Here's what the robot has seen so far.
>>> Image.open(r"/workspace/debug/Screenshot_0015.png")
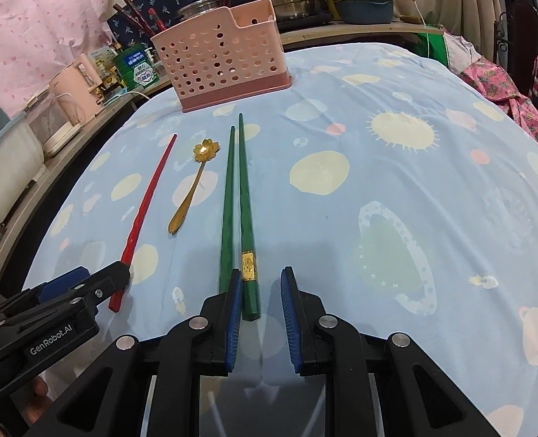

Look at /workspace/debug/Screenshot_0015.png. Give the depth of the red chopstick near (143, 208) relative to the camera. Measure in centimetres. About 20.4 cm from the camera.
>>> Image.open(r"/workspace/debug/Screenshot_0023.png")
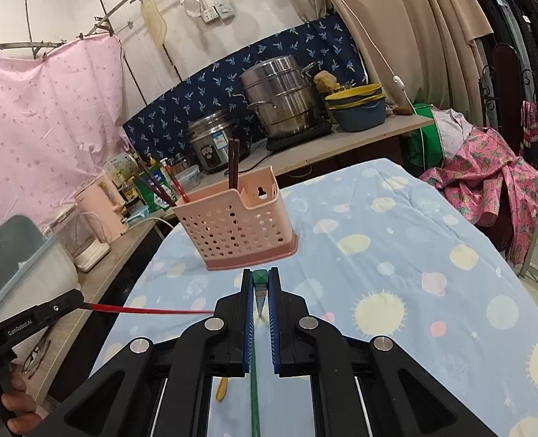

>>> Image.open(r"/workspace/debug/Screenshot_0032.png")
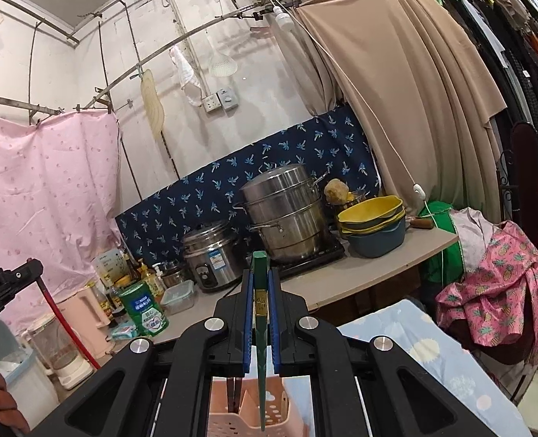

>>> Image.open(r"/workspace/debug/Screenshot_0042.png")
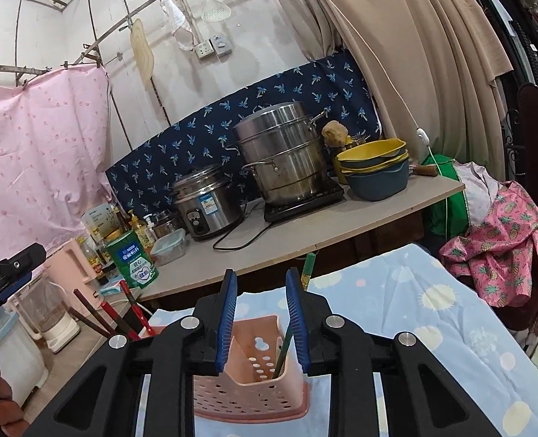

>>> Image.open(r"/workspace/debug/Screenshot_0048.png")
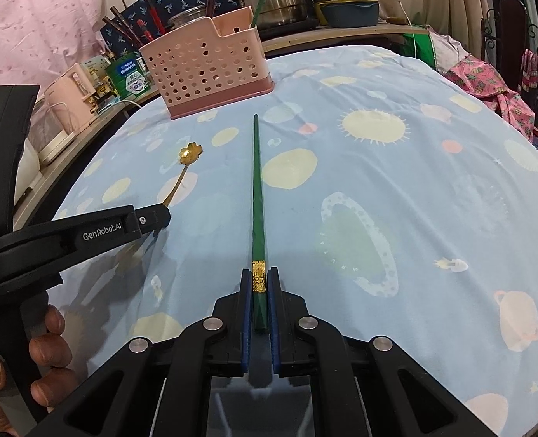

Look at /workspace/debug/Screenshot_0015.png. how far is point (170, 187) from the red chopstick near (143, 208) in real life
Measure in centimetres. Approximately 3.4 cm.
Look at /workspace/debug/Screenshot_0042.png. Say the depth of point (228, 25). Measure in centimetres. Roughly 97.1 cm from the viewpoint.
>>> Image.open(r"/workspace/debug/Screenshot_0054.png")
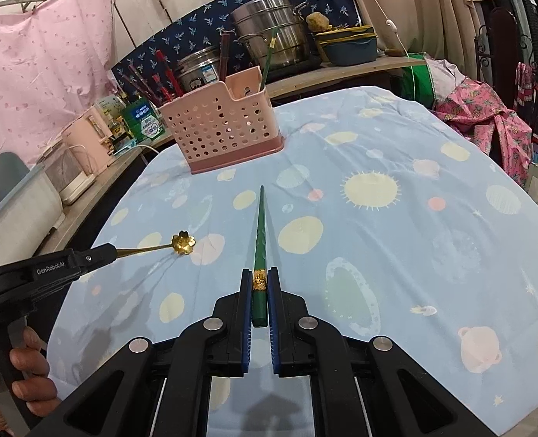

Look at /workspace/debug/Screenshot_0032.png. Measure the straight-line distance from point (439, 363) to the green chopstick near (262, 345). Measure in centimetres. I get 38.9 cm.
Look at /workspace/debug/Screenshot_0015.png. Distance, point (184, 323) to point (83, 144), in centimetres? Roughly 59.5 cm in a straight line.
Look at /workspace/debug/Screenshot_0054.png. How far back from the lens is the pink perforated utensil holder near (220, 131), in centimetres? Around 37.9 cm.
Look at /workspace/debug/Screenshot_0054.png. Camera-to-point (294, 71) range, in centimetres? Point (294, 71) sits about 82.8 cm away.
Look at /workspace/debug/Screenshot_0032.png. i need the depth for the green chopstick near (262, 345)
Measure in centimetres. That's 10.7 cm.
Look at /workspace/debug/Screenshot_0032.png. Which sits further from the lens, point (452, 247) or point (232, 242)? It would be point (232, 242).
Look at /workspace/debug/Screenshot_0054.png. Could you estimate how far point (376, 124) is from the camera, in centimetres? 35.4 cm from the camera.
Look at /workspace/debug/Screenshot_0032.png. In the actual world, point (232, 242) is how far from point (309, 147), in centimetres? 58.1 cm
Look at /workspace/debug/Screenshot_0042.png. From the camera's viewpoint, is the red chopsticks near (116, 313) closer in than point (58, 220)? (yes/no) Yes
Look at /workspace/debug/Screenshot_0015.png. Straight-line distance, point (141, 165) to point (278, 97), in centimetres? Just about 19.8 cm.
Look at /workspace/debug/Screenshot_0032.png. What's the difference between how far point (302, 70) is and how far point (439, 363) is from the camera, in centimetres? Point (302, 70) is farther by 80.1 cm.
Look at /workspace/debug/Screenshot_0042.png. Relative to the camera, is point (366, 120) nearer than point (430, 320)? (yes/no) No
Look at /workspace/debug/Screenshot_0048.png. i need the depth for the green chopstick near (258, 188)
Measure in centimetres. Roughly 17.5 cm from the viewpoint.
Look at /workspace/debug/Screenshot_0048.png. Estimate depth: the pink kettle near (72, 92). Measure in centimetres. The depth is 55.0 cm.
